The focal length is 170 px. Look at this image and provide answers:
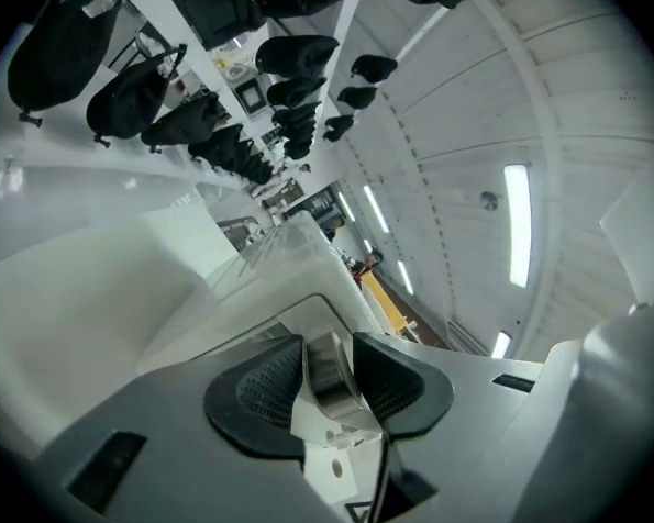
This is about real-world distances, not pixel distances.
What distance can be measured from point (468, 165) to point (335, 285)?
241.3cm

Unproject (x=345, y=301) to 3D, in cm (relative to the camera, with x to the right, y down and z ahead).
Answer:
(1.1, 2.5, 10.1)

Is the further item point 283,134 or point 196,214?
point 283,134

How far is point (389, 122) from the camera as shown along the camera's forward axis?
2.01 metres

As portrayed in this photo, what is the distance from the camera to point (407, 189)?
2.91 metres

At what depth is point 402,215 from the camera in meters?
3.65

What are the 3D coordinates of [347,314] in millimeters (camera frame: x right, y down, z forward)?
(13, 34, 102)

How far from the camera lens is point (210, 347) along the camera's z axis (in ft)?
0.34

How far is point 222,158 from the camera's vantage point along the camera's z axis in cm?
58.4

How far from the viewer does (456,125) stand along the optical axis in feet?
4.04

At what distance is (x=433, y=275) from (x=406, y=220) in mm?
1519

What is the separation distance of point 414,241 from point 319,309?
14.052 ft

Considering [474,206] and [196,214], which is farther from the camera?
[474,206]

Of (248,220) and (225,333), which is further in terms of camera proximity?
(248,220)

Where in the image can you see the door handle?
[322, 390]

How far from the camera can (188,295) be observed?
266 millimetres

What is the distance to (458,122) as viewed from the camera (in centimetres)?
117.8

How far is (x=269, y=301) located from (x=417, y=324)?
5587mm
